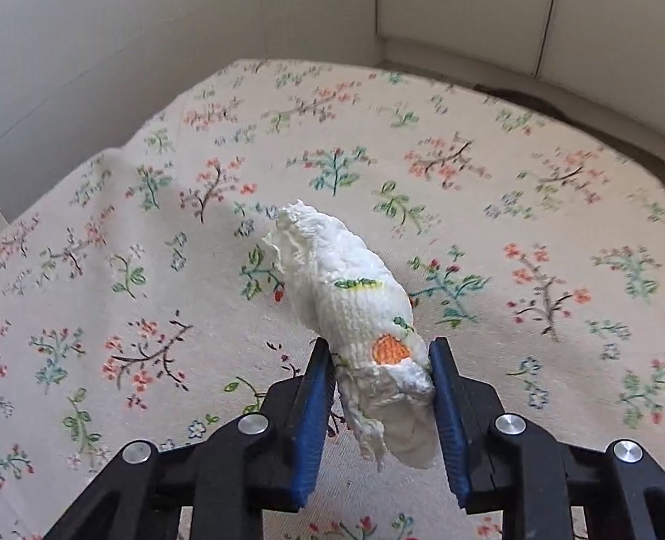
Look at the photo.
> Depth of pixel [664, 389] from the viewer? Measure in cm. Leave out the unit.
13.7
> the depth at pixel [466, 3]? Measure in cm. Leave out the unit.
64.1
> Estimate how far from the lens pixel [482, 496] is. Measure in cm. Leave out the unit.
6.0
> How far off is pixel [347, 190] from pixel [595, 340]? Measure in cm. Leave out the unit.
16.1
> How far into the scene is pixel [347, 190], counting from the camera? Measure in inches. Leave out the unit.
9.1
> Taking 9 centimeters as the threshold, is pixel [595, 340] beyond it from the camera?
Yes.
